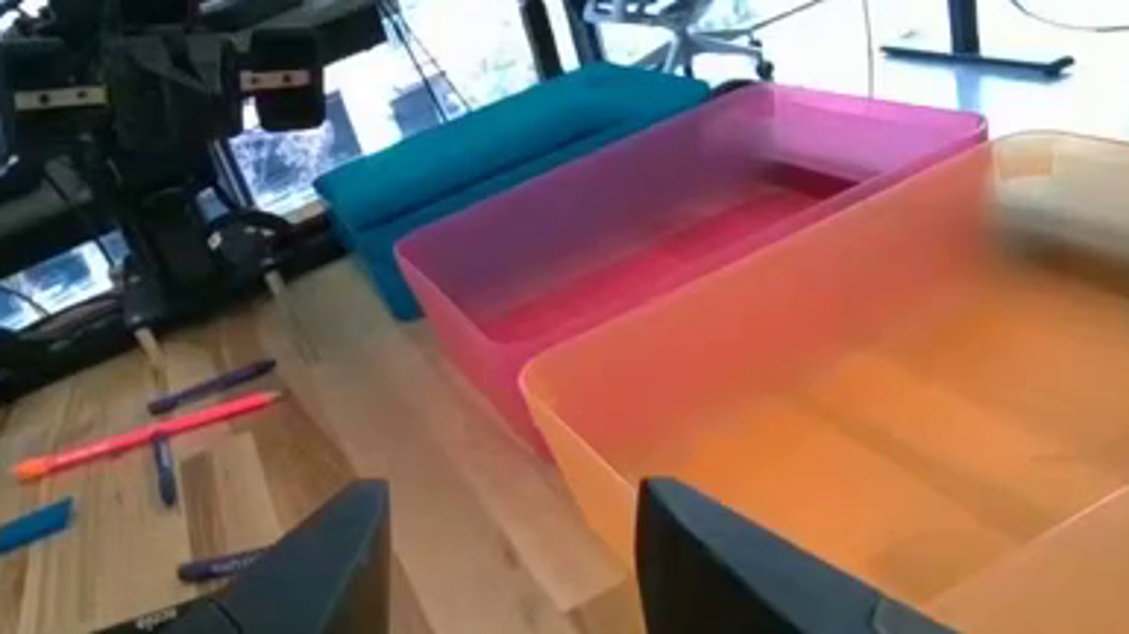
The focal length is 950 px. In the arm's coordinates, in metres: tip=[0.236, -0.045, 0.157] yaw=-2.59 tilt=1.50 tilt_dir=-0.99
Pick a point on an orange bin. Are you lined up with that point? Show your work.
Orange bin: at (1007, 385)
Where the gripper would land if it went straight down: below the picture
Gap right in the picture ≈ 0.170 m
Gap up in the picture ≈ 0.243 m
Picture right, in the arm's axes = (cos(yaw), sin(yaw)) = (cos(-2.59), sin(-2.59)) = (-0.852, -0.524)
Picture up, in the arm's axes = (-sin(yaw), cos(yaw)) = (0.524, -0.852)
Move = gap right × picture right + gap up × picture up = 0.170 × (-0.852, -0.524) + 0.243 × (0.524, -0.852) = (-0.018, -0.296) m
Target = tip + move = (0.236, -0.045) + (-0.018, -0.296) = (0.218, -0.341) m
Distance to move = √((-0.018)² + (-0.296)²) = 0.297 m
Lined up (within 0.02 m)? 0.297 ≥ 0.02, so no
